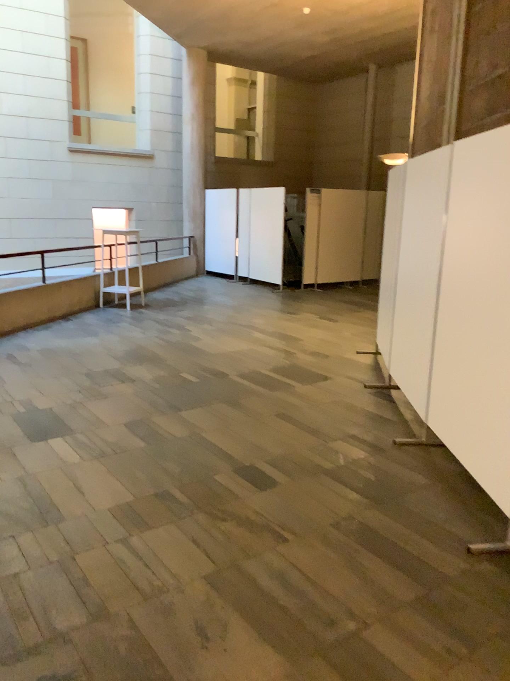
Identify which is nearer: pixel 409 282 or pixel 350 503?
pixel 350 503

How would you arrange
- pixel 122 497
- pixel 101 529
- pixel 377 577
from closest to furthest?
pixel 377 577 < pixel 101 529 < pixel 122 497

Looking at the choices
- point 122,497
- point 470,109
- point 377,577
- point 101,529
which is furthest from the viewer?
point 470,109

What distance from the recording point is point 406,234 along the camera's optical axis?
14.4 ft

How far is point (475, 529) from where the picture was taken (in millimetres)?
2785

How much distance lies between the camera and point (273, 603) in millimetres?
2227

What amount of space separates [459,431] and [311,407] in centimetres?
144

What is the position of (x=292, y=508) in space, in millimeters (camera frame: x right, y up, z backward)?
(200, -915, -2941)

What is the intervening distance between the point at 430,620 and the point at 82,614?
1.33 metres

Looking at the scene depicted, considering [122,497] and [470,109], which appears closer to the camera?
[122,497]

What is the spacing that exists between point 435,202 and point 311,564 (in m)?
2.34

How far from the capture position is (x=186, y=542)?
2.61m

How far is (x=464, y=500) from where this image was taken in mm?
3070

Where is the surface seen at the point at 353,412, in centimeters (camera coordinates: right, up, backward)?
(77, -62, -437)

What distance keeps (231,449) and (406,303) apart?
1802 millimetres

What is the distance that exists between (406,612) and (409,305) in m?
2.49

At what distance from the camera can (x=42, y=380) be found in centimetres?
495

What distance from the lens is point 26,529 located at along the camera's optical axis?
268cm

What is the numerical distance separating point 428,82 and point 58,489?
13.2ft

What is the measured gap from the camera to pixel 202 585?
232cm

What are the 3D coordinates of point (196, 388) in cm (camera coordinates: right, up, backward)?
(-49, -47, -477)

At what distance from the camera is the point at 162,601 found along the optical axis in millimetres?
2221

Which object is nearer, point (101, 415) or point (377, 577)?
point (377, 577)
